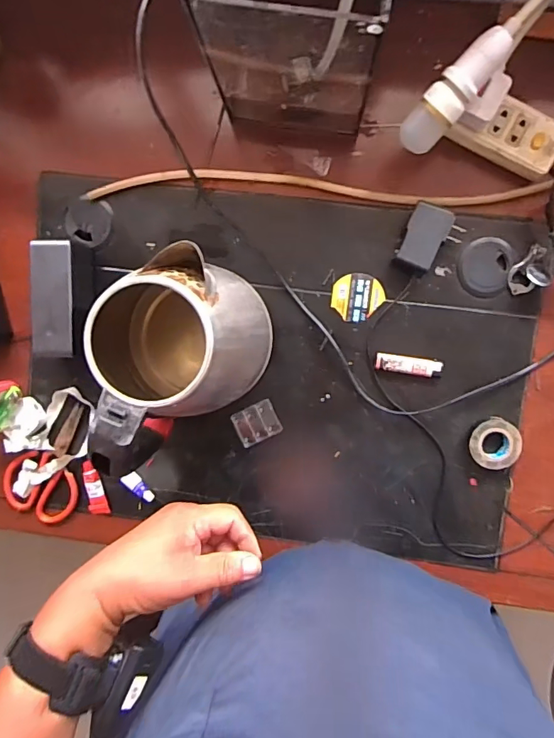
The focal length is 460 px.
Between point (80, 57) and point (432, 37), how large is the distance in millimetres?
480

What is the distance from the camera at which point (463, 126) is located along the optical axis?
477mm

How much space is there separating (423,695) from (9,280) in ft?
1.900

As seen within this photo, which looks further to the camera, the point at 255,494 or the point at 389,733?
the point at 255,494

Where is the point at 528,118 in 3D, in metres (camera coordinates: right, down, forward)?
(0.259, -0.257, 0.475)

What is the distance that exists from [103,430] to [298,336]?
0.266 metres

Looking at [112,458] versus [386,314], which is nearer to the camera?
[112,458]

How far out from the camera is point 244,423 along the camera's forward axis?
553mm

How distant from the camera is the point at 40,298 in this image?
20.05 inches

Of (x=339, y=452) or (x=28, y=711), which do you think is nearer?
(x=28, y=711)

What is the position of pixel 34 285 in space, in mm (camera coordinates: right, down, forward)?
(-265, -92, 505)

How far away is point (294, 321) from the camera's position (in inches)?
21.26

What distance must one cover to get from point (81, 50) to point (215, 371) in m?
0.585

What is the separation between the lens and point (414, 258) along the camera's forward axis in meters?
0.502

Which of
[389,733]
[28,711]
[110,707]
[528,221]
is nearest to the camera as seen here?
[389,733]

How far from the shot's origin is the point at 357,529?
550mm

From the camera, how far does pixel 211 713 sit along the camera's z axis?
25.7cm

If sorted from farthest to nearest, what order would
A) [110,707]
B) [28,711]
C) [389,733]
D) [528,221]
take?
[528,221] → [110,707] → [28,711] → [389,733]

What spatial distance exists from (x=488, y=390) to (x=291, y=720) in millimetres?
398

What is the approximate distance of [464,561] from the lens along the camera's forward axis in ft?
1.800

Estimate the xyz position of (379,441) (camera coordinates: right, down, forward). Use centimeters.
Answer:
(12.1, 8.6, 54.7)

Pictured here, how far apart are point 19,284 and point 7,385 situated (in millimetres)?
123

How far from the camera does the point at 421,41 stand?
0.501 m
